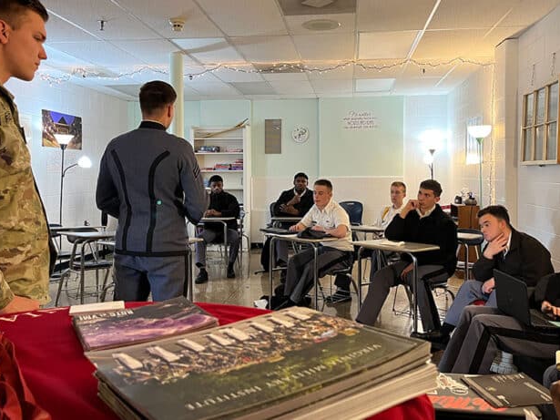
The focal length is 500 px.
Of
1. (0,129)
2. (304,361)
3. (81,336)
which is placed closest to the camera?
(304,361)

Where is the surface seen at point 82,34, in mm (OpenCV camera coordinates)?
(-1943, -1730, 4952)

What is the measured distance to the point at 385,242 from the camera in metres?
3.87

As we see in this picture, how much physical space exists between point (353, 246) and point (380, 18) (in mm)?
2130

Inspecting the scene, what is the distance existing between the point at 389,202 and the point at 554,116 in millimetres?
4645

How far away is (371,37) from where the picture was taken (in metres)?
5.06

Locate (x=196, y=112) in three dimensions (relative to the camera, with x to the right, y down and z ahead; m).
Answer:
(-1.52, -1.78, 9.12)

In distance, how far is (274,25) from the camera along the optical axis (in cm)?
467

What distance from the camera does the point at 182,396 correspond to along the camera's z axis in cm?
42

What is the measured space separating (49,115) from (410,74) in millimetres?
4951

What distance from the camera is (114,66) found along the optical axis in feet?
20.8

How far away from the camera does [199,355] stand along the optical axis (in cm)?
52

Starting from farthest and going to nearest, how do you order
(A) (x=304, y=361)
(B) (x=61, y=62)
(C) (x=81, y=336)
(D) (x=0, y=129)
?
(B) (x=61, y=62)
(D) (x=0, y=129)
(C) (x=81, y=336)
(A) (x=304, y=361)

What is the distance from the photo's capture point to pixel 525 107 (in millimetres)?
4789

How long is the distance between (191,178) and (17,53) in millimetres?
1156

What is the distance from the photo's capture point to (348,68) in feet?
21.2

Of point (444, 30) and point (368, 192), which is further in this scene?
point (368, 192)

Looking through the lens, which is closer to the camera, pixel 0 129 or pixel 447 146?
pixel 0 129

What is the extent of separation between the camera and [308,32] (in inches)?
191

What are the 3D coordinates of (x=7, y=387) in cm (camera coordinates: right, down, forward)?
(-26, 17, 48)

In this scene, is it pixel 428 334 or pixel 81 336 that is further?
pixel 428 334

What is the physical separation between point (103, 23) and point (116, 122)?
4454 mm

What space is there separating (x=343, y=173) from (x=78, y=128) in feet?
14.4
